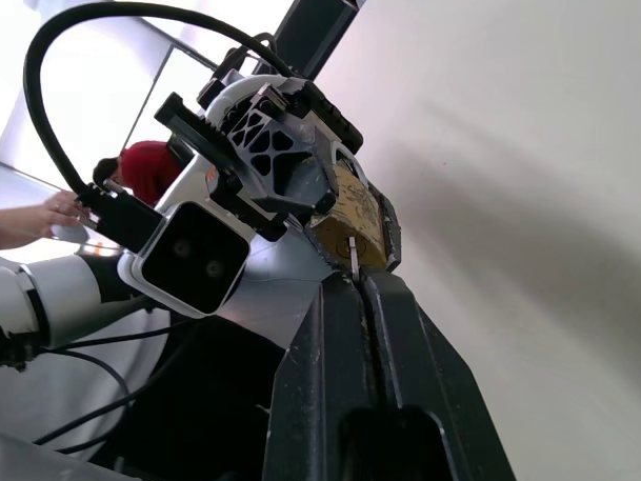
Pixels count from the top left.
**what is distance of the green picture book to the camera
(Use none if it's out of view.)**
none

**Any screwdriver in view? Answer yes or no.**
No.

**Locate a key with one point. (Use none if it's out of view.)**
(x=353, y=255)

